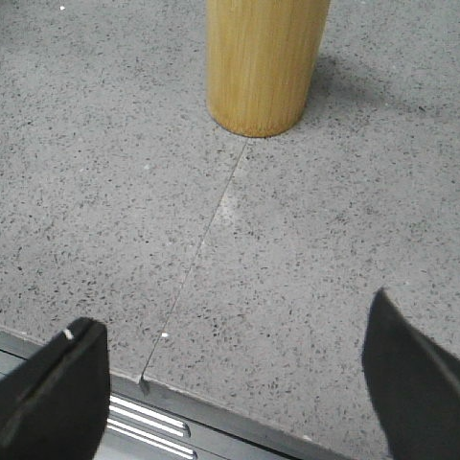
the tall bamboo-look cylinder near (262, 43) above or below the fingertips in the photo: above
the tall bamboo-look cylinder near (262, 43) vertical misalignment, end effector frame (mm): up: 70
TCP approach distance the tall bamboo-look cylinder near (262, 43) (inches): 8.5
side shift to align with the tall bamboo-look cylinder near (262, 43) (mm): right: 19
